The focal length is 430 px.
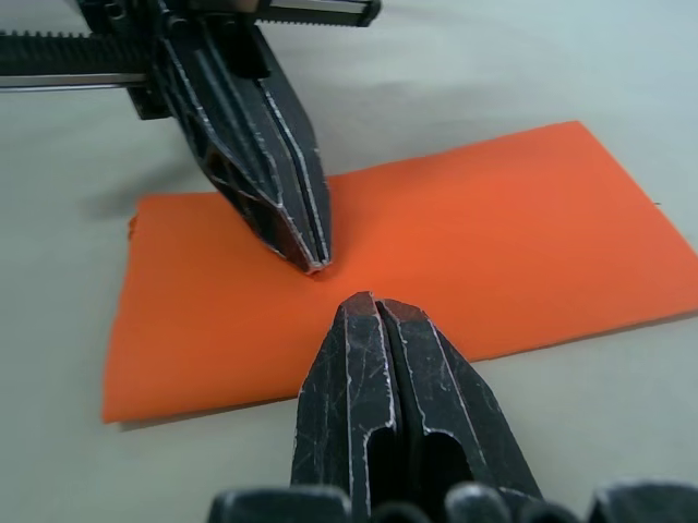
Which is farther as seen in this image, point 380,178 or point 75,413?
point 380,178

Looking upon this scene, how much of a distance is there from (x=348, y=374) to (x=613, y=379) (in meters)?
0.067

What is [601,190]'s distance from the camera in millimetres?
125

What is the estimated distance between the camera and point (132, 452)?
8.6cm

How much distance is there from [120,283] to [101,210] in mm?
30

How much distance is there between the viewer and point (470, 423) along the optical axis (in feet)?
0.198

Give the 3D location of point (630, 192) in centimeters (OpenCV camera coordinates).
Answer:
(8.2, -1.9, 12.3)

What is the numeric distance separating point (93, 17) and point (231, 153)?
0.167ft

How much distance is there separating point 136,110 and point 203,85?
36mm

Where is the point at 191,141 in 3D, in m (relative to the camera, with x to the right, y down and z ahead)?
(-0.043, -0.032, 0.115)

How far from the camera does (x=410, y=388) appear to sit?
0.205 ft

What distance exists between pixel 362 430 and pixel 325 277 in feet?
0.192

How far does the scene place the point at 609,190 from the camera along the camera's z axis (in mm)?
125

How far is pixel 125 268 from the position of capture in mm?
113

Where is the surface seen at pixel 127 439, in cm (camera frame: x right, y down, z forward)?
(-4.6, 3.8, 8.8)

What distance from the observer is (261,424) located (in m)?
0.087

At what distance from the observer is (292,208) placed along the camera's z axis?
10.5 centimetres

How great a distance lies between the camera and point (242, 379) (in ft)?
0.302

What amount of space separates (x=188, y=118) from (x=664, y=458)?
0.439 ft

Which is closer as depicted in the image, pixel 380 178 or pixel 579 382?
pixel 579 382
